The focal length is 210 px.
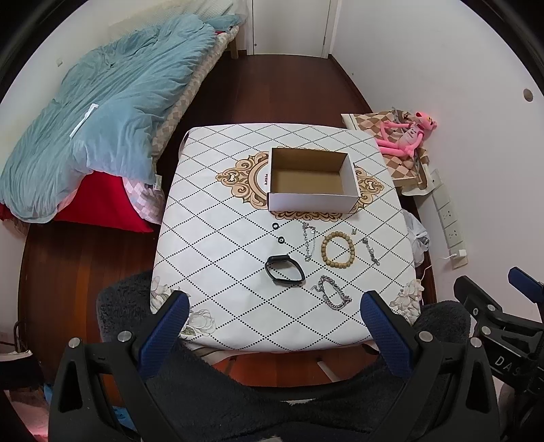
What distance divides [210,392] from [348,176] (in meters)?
0.50

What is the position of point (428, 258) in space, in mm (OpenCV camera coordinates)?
(740, 128, 788)

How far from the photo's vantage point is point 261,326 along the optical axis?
349mm

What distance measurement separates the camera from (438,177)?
27.39 inches

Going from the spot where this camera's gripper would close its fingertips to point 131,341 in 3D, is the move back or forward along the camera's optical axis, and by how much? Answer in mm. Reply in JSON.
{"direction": "back", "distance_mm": 71}

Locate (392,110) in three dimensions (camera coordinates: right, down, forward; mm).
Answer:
(653, -663, 871)

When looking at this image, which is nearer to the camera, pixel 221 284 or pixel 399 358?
pixel 399 358

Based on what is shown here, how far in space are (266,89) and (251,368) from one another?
1.79 metres

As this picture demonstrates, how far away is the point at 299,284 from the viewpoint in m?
0.38

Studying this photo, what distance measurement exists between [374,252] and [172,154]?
3.802 feet

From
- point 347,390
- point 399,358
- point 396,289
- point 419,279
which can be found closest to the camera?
point 399,358

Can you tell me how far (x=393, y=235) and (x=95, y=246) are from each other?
1.38 m

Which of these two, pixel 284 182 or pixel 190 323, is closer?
pixel 190 323

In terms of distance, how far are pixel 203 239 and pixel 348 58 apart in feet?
6.72

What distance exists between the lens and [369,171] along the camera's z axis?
0.50m

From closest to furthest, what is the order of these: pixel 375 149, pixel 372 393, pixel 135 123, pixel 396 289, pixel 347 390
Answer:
pixel 372 393, pixel 347 390, pixel 396 289, pixel 135 123, pixel 375 149

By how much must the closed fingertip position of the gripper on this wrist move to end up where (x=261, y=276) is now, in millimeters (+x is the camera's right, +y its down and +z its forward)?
(-21, 50, 256)

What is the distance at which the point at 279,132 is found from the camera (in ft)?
1.78

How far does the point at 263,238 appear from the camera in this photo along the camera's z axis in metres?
0.42

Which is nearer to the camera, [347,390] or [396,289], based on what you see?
[347,390]

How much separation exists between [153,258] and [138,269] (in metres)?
0.10

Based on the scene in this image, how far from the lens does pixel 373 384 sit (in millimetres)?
251

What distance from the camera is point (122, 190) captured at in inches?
19.57

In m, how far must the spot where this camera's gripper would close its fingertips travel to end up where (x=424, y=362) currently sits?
0.10

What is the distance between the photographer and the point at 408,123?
0.79 metres

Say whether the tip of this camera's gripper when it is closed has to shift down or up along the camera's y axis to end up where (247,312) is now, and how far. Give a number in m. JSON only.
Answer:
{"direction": "down", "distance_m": 0.113}

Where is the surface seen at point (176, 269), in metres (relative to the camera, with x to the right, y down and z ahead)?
(-0.196, 0.076, 0.384)
